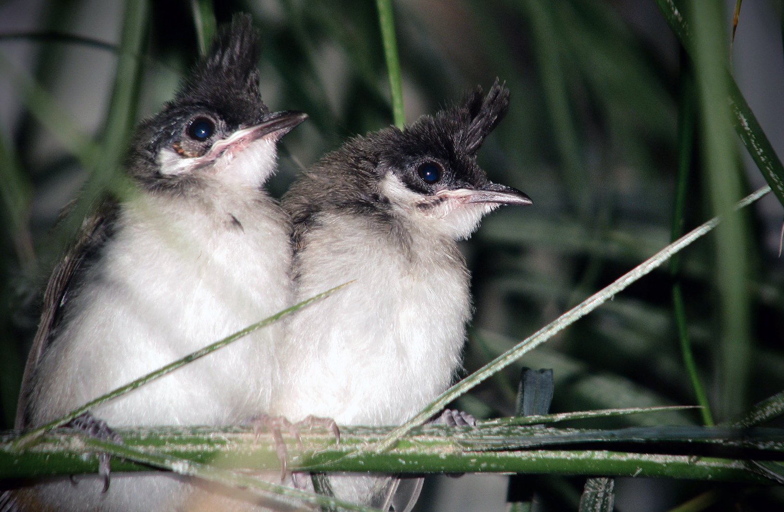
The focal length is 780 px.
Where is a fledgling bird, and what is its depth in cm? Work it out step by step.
Pixel: (173, 277)
Edge pixels: (87, 509), (255, 30)
Span in the image = √((255 − 87)² + (509 − 30)²) = 508 px
Real span ≈ 11.6 cm
Distance = focal length × real span / span in the image = 780 × 11.6 / 508 = 17.8 cm
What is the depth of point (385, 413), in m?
0.184
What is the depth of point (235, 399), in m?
0.177
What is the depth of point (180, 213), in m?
0.178
